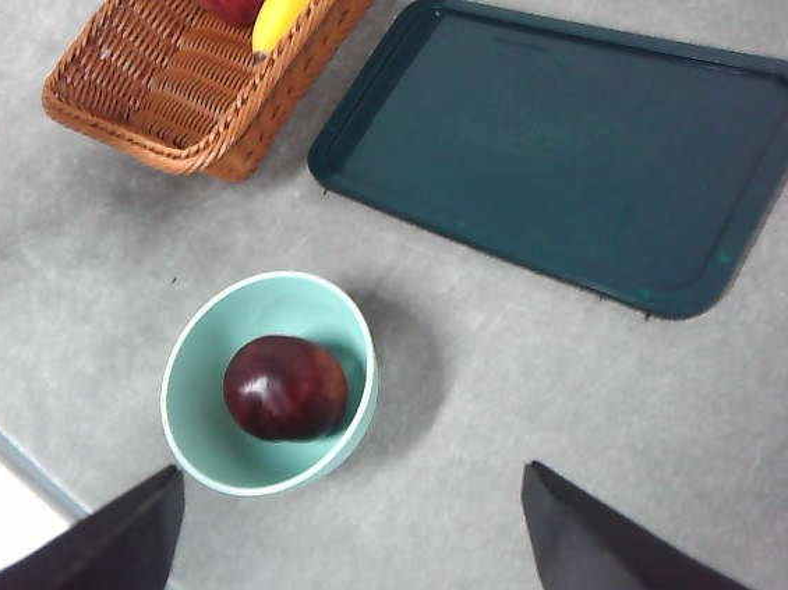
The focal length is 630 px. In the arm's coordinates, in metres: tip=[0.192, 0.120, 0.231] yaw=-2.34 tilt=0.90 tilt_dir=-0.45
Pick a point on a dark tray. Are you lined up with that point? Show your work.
Dark tray: pixel (565, 147)
Spot straight below the gripper: (514, 584)
Gap right in the image ≈ 0.056 m
Gap up in the image ≈ 0.235 m
Image right, in the arm's axes = (cos(yaw), sin(yaw)) = (cos(-2.34), sin(-2.34)) = (-0.696, -0.718)
Image up, in the arm's axes = (-sin(yaw), cos(yaw)) = (0.718, -0.696)
Move = gap right * image right + gap up * image up = 0.056 * (-0.696, -0.718) + 0.235 * (0.718, -0.696) = (0.130, -0.204) m
Target = tip + move = (0.192, 0.120) + (0.130, -0.204) = (0.322, -0.084) m
Length of the move = sqrt(0.130^2 + (-0.204)^2) = 0.242 m
Lined up (within 0.02 m)? 0.242 >= 0.02, so no
